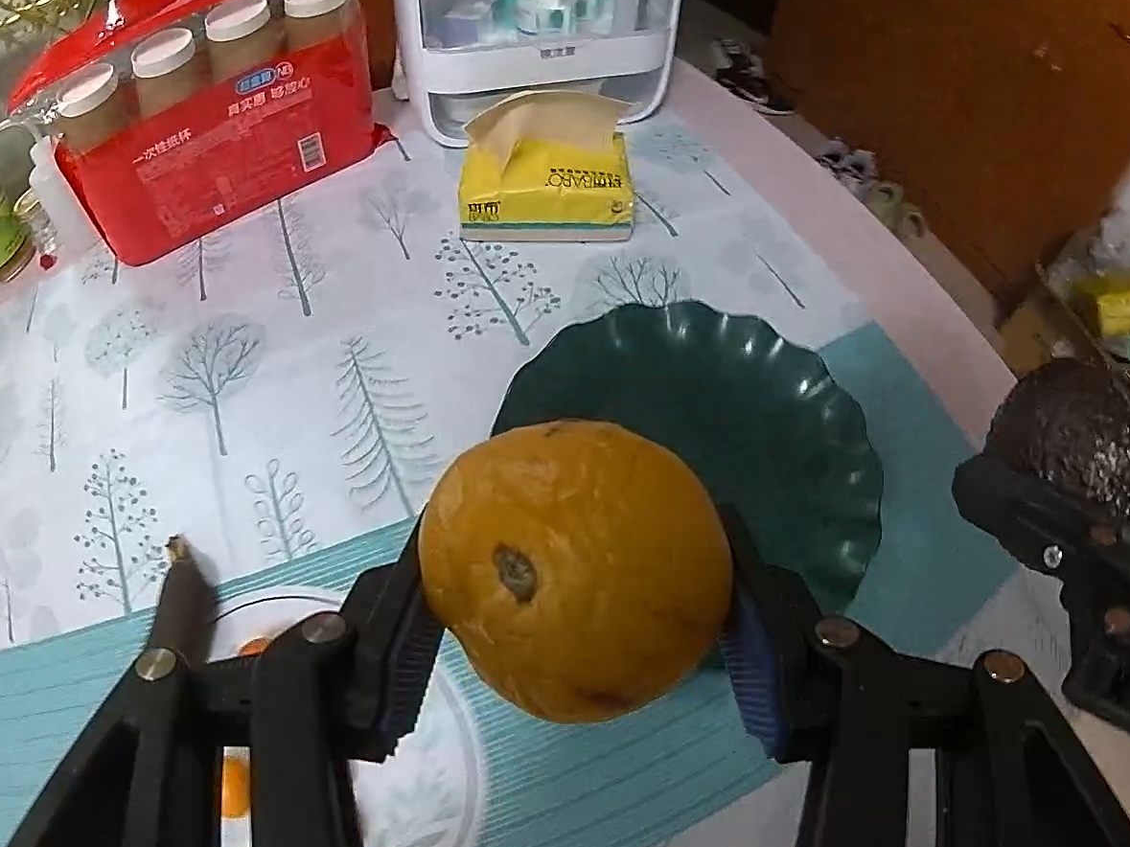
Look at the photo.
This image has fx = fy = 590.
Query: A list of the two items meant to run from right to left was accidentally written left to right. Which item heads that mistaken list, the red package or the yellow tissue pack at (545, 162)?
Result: the red package
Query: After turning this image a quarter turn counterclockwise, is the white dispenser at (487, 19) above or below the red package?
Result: above
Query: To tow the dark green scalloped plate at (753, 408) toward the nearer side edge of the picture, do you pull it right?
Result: yes
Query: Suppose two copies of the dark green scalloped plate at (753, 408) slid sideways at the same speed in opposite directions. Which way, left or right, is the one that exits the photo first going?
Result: right
